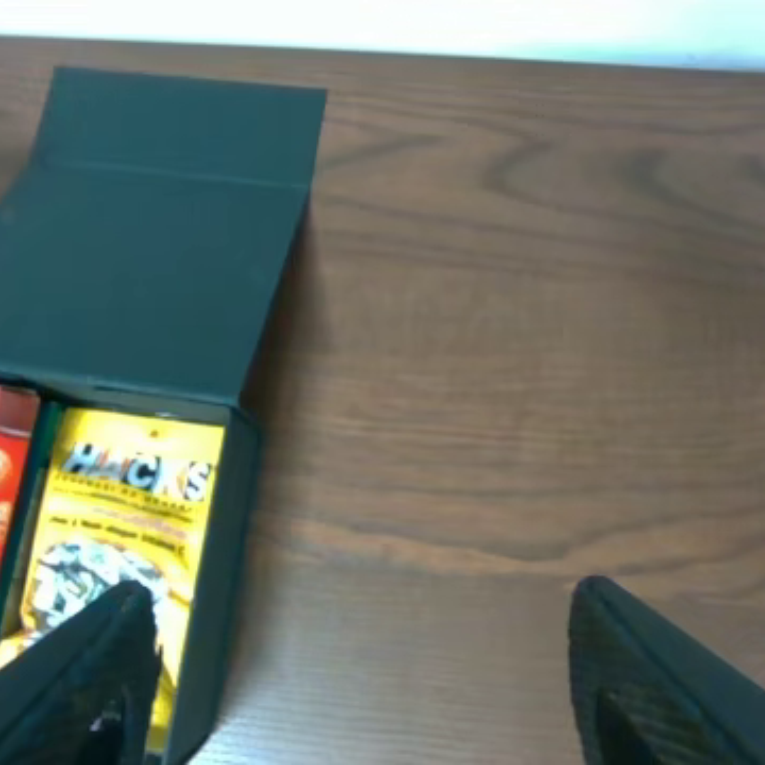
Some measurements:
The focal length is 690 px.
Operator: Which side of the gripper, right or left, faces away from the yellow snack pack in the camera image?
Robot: right
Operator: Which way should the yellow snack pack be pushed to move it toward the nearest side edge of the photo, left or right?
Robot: left
